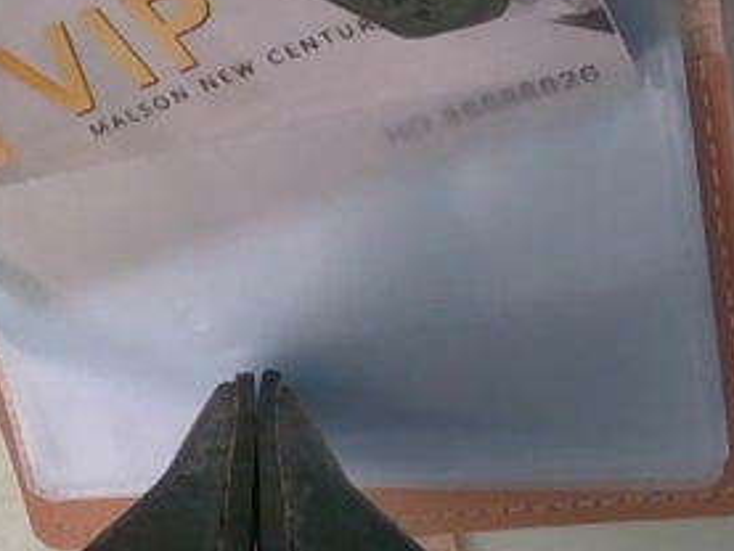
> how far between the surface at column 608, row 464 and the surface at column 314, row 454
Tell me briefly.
approx 5 centimetres
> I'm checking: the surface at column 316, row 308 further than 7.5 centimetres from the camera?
yes
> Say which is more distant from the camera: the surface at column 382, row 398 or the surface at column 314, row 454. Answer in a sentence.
The surface at column 382, row 398 sits farther back.
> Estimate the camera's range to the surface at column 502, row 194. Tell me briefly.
Roughly 14 centimetres from the viewpoint.
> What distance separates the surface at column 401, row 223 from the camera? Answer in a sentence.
I'd say 14 centimetres.
